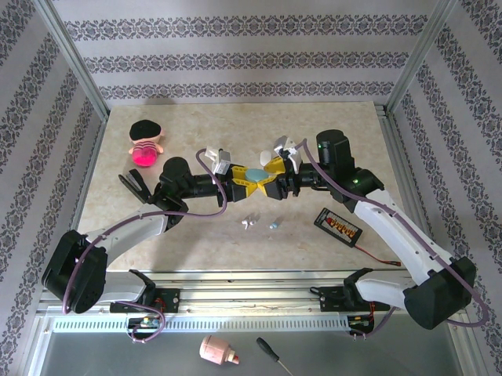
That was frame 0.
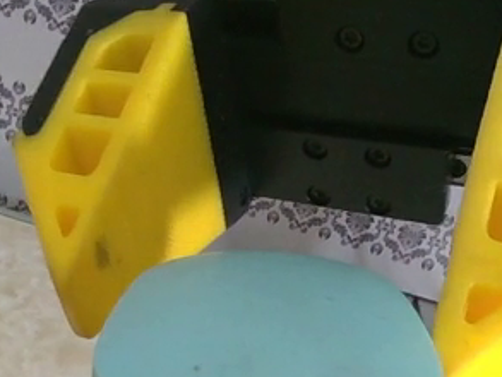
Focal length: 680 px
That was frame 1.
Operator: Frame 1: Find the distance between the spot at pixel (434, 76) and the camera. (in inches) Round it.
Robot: 6
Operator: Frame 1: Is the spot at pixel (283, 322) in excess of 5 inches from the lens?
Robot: no
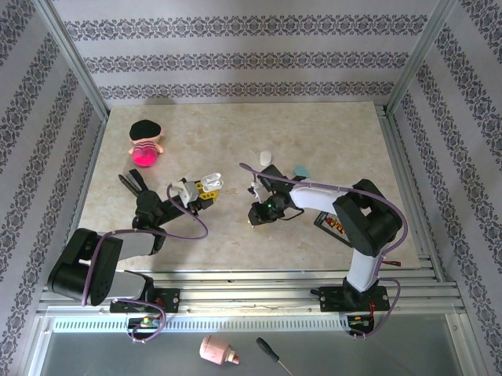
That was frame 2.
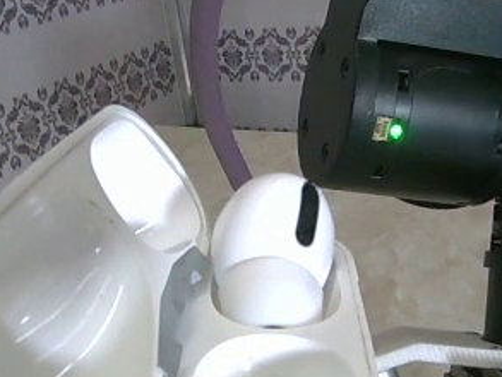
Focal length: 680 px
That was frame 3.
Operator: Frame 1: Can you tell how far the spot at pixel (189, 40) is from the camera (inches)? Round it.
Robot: 6
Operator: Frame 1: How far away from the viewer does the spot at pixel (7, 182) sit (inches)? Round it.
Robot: 30
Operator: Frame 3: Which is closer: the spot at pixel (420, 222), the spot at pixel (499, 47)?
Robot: spot at pixel (499, 47)
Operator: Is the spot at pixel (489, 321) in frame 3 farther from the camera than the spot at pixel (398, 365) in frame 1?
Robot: yes
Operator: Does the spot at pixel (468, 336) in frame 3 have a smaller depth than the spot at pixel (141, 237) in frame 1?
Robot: no
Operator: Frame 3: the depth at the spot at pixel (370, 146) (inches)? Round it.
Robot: 8
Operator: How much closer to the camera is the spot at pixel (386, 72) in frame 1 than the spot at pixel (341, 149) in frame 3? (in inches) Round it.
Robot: 2
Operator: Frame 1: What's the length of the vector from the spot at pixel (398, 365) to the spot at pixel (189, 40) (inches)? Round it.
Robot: 4
